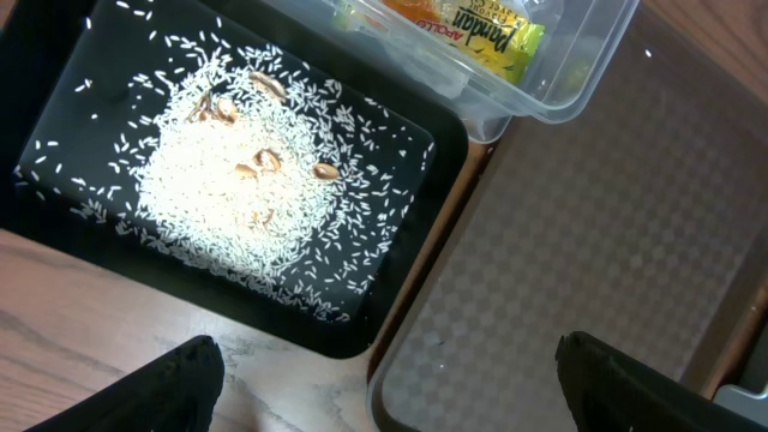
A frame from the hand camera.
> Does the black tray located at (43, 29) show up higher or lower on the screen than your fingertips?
Higher.
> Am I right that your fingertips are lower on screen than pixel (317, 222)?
Yes.
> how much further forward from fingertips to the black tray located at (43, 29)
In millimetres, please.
Roughly 187 mm.
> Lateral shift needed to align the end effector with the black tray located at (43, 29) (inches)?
Left: 8.1 in.
